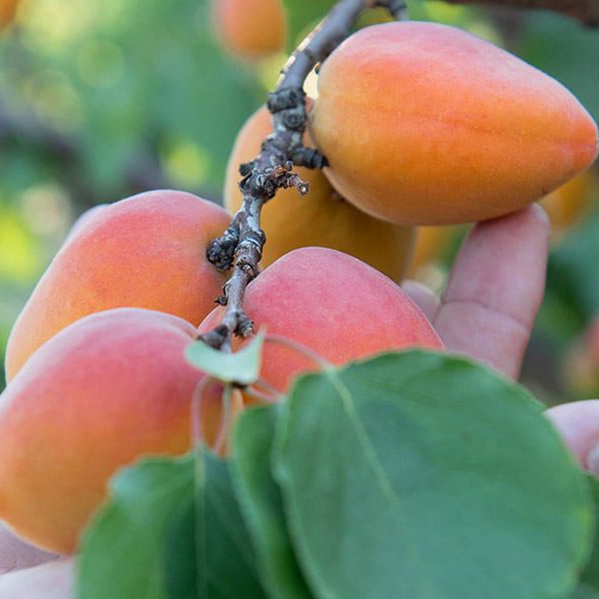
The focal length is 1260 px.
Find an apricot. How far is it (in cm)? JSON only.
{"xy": [443, 125], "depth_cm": 26.8}
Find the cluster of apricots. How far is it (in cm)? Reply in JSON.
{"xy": [310, 247], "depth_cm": 26.5}
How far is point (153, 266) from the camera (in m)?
0.26
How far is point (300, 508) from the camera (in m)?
0.20
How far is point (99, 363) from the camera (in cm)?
22.2
